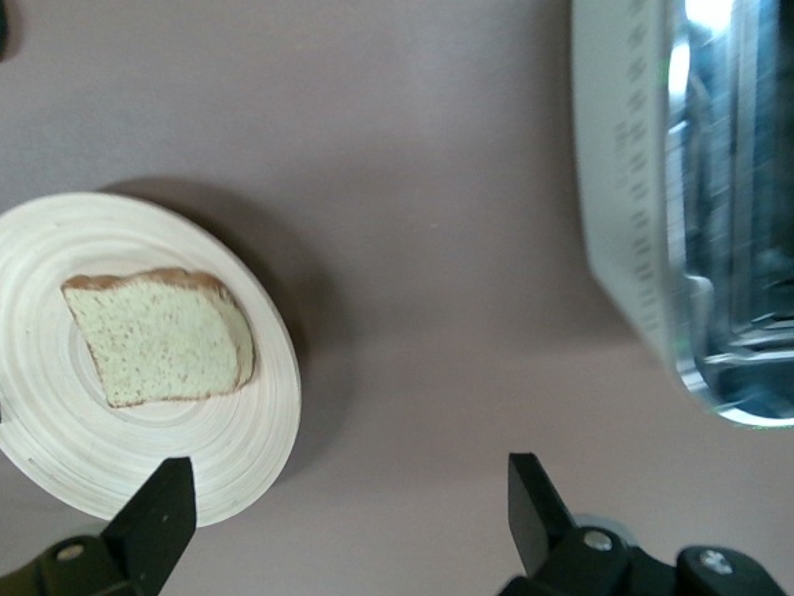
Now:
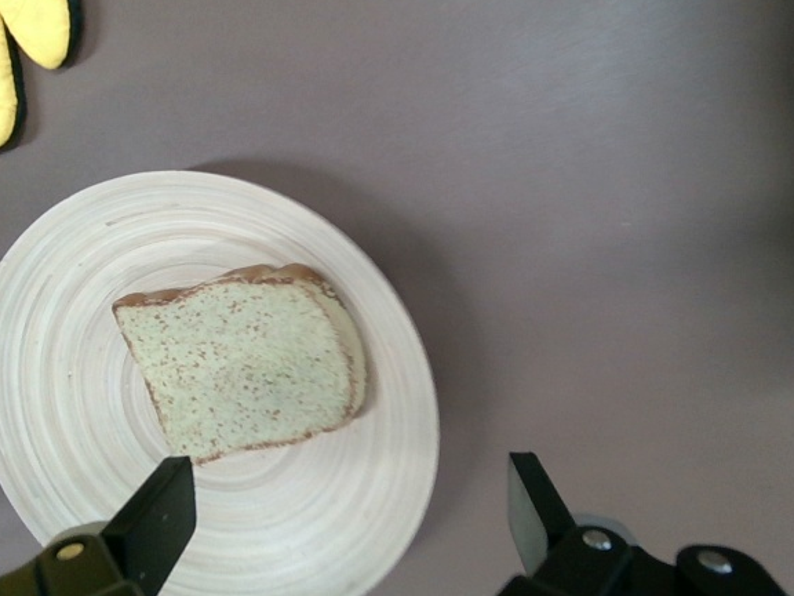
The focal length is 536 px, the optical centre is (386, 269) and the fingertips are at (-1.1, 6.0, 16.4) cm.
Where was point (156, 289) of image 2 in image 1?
[97, 274]
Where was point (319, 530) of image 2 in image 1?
[216, 462]
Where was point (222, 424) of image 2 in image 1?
[145, 380]
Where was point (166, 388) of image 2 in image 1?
[102, 350]
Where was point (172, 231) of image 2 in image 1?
[108, 235]
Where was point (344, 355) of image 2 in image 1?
[234, 344]
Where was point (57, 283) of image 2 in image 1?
[17, 263]
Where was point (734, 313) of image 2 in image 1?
[511, 296]
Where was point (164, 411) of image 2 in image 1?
[101, 366]
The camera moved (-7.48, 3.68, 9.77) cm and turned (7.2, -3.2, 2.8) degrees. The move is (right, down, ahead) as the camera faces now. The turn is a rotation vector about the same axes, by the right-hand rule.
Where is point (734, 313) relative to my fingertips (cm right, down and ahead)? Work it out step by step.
In image 1: (511, 296)
Lens distortion: small
With the camera's turn undone = (511, 296) rotated by (-7.2, 3.2, -2.8) degrees = (548, 358)
Parallax in x = 548 − 734 = -186 px
Pixels from centre = 548 − 386 = 162 px
Depth = (focal length × move right − pixels from centre × move ahead) ÷ parallax = (536 × (-7.48) − 162 × 9.77) ÷ (-186) = (-4009.28 − 1582.74) ÷ (-186) = -5592.02 ÷ (-186) = 30.1 cm
Right of the camera ≈ 19.8 cm
Down from the camera ≈ 2.5 cm
Offset = (right, down, depth) − fingertips = (19.8, 2.5, 30.1) − (-1.1, 6.0, 16.4) = (20.9, -3.5, 13.7) cm
If I closed now, would that point be between the fingertips? no
